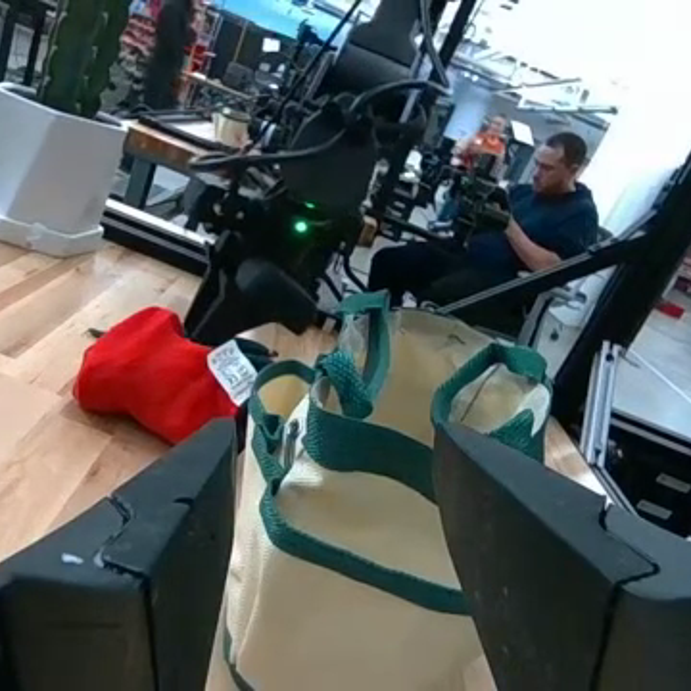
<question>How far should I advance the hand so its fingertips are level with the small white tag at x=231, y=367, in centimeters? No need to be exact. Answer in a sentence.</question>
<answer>Projected onto the approach axis, the distance from the fingertips to the small white tag at x=231, y=367 comes to 27 cm.</answer>
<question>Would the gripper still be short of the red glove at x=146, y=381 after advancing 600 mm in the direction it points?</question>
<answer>no</answer>
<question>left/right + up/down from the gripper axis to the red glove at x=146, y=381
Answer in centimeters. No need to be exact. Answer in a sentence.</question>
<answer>The sideways and vertical offset from the gripper's axis to the red glove at x=146, y=381 is 10 cm left and 10 cm down.</answer>
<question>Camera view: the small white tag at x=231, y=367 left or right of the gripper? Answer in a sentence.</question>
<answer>The small white tag at x=231, y=367 is positioned to the gripper's left.</answer>
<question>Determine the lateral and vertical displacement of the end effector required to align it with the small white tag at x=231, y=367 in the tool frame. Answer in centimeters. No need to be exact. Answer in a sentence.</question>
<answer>In the end effector's frame, pointing the fingers straight at the small white tag at x=231, y=367 calls for a shift of 4 cm left and 9 cm down.</answer>
